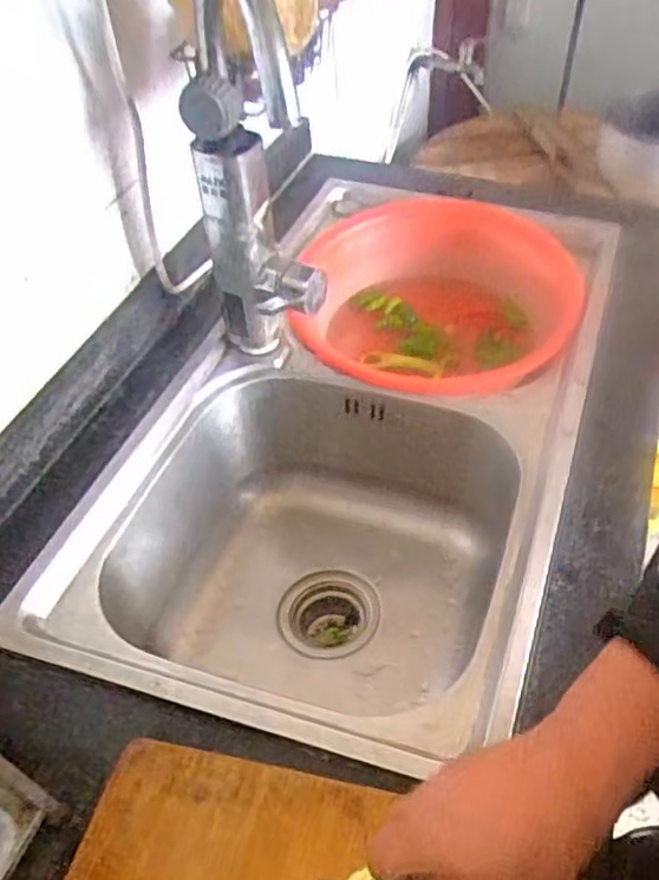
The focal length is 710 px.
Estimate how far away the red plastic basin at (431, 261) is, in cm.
86.9
